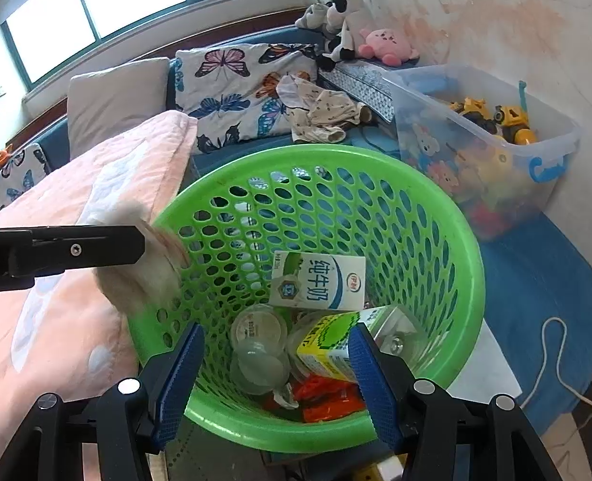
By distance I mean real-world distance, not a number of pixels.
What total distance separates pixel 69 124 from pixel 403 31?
1.426m

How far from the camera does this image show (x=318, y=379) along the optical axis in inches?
10.98

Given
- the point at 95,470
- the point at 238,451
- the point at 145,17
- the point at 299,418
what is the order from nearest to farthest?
the point at 95,470
the point at 238,451
the point at 299,418
the point at 145,17

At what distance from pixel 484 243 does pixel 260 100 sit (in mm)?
901

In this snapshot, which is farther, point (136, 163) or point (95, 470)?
point (136, 163)

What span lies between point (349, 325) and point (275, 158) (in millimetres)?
180

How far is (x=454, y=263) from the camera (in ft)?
0.662

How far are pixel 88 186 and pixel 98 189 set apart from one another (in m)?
0.045

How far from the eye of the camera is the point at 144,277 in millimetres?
139

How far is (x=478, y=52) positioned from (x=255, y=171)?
0.769 meters

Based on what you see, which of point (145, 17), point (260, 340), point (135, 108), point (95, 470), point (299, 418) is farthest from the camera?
point (145, 17)

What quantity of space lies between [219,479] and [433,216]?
0.276 metres

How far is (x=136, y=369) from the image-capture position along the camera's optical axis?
0.164m

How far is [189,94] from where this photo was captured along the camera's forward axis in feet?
3.392

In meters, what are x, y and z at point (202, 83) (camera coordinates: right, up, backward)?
(-0.362, 0.629, -1.020)

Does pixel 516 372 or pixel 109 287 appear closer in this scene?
pixel 109 287

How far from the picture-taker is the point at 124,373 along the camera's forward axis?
6.39 inches

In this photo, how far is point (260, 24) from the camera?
124.9cm

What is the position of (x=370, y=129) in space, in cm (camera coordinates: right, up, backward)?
(25.7, 37.9, -94.5)

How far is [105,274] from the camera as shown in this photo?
134mm

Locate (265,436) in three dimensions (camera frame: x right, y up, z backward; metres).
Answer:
(-0.014, -0.096, -0.123)

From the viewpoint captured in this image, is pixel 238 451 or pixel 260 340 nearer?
pixel 238 451

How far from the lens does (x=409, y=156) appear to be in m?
0.721
